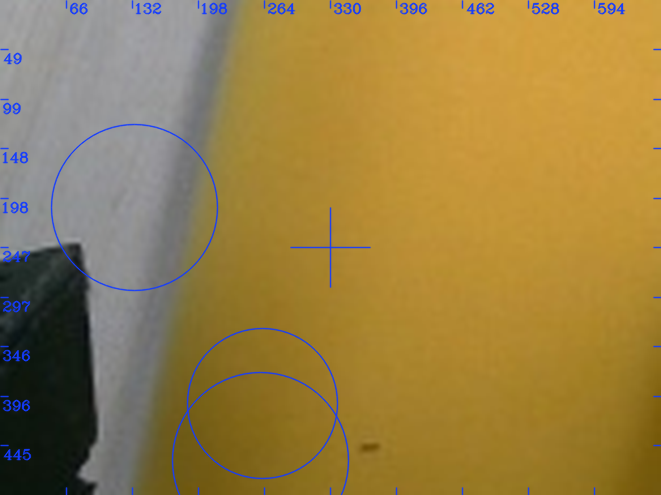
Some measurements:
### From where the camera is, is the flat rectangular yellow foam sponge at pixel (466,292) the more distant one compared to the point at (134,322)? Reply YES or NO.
NO

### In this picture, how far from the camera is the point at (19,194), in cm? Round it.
15

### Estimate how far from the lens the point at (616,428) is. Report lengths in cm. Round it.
11

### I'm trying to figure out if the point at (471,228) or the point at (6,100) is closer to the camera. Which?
point at (471,228)

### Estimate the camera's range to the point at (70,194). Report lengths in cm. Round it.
15

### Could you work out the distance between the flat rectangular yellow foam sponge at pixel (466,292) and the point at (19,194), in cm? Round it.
8

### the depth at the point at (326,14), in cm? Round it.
12

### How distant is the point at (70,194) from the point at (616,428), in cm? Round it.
9

